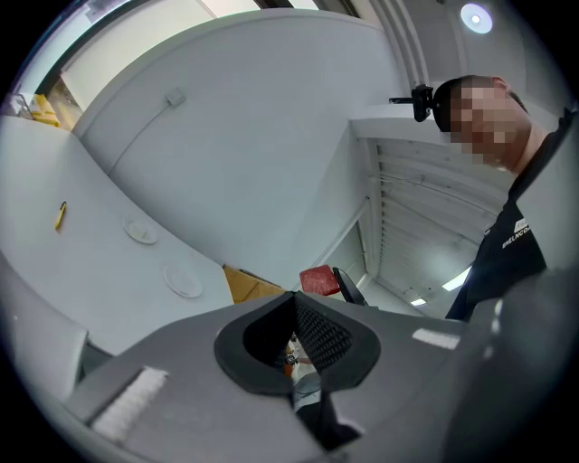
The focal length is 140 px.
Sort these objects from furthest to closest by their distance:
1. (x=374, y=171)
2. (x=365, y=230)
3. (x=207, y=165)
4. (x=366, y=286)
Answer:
1. (x=366, y=286)
2. (x=365, y=230)
3. (x=374, y=171)
4. (x=207, y=165)

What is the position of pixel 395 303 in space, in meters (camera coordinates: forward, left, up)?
(3.872, -3.770, -2.740)

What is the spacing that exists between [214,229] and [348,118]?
4.941 feet

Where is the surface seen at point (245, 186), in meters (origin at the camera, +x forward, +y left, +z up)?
(0.825, 0.293, 0.263)

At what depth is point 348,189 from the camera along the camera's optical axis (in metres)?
1.479

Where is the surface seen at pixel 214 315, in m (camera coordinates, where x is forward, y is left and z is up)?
(0.068, 0.046, -0.053)

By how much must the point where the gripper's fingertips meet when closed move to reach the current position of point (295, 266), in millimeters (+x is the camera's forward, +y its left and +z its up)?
(1375, -33, -373)

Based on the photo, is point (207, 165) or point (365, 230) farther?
point (365, 230)

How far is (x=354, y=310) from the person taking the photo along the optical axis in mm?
76

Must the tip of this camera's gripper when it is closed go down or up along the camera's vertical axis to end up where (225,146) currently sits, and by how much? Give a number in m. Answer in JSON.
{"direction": "up", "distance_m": 0.514}

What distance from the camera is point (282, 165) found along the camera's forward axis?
90.7 centimetres

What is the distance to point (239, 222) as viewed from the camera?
90.1cm

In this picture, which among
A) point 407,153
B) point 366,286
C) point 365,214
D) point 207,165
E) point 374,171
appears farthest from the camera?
point 366,286

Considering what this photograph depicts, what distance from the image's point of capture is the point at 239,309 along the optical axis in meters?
0.077

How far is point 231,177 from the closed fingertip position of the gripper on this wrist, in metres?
0.820

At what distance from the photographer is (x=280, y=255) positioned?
1269 millimetres

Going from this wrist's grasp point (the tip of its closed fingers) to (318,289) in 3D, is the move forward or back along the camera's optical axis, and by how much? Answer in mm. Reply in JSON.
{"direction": "forward", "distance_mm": 107}

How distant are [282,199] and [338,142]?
765 millimetres

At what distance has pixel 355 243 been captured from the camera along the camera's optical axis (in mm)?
2743

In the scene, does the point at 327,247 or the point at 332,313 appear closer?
the point at 332,313

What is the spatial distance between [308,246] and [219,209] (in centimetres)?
99.3

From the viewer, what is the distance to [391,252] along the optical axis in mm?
2838

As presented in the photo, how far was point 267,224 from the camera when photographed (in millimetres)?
1044

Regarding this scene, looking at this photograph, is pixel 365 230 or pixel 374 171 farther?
pixel 365 230

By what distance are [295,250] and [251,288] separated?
0.553 metres

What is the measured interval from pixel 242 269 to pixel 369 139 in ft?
5.815

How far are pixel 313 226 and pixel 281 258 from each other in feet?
1.470
